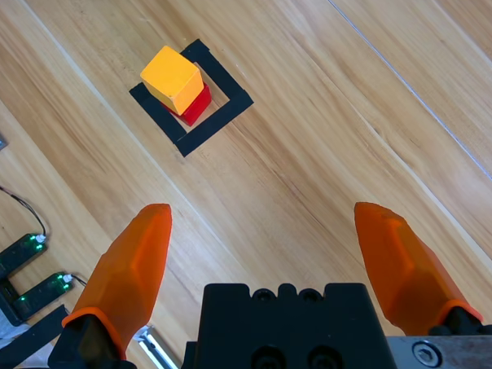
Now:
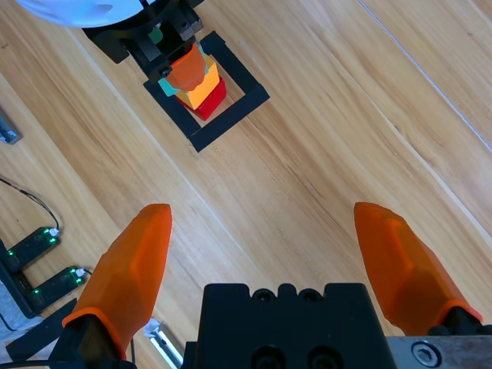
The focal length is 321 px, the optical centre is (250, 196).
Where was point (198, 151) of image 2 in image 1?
[184, 155]
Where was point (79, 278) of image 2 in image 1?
[66, 284]
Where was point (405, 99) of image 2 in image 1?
[383, 103]
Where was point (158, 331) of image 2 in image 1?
[147, 335]
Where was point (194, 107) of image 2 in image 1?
[179, 113]
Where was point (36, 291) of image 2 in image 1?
[22, 298]
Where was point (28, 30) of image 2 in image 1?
[13, 38]
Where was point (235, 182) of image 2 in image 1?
[221, 185]
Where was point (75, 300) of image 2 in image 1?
[62, 306]
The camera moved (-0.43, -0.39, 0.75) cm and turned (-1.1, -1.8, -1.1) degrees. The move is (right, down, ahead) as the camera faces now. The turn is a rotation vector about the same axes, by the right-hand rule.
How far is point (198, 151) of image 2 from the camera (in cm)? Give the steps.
Same point in image 1: (184, 155)
Lens distortion: small
With the camera's turn undone = (184, 155) rotated by (1.1, 1.8, 1.1) degrees = (195, 148)
Shift in x = 195 - 198 = -3 px, too small to triangulate
Depth ≈ 35.4 cm
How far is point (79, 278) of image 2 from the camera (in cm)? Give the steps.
Same point in image 1: (66, 284)
Lens distortion: small
With the camera's turn undone = (66, 284) rotated by (1.1, 1.8, 1.1) degrees = (78, 273)
Shift in y = 273 - 278 = -5 px, too small to triangulate
Depth ≈ 33.3 cm
